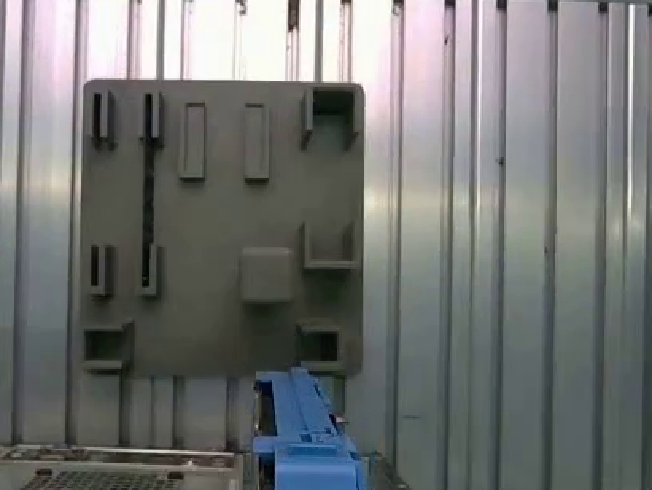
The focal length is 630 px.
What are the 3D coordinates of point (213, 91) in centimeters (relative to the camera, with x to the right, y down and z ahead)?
(-8.3, -11.3, 46.8)

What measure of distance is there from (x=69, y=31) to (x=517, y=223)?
0.370 metres

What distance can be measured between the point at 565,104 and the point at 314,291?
24.4 centimetres

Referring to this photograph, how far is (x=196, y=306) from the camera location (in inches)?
17.93

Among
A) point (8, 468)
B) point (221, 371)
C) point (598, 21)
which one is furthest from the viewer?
point (598, 21)

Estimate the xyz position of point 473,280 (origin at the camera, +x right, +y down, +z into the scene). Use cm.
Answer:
(11.1, 2.8, 49.2)

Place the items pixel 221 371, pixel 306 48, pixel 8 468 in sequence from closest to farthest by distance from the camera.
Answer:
pixel 8 468 → pixel 221 371 → pixel 306 48

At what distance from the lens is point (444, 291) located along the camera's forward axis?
0.489 m

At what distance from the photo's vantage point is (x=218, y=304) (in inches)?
18.02

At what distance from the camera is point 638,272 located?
508 mm

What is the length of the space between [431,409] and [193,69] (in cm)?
31.4

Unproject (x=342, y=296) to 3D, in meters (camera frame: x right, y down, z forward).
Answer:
(0.012, 0.039, 0.471)

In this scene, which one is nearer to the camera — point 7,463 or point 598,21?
point 7,463

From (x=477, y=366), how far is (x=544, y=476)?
0.099m

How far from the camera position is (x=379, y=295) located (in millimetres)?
481

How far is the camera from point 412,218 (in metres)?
0.490

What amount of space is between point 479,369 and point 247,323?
180 millimetres

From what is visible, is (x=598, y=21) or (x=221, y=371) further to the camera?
(x=598, y=21)

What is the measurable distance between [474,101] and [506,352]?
19.4 cm

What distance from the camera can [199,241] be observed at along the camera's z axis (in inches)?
18.05

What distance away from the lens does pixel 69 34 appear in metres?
0.469

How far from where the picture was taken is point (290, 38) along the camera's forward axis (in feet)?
1.625

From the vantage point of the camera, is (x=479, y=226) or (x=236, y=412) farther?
(x=479, y=226)
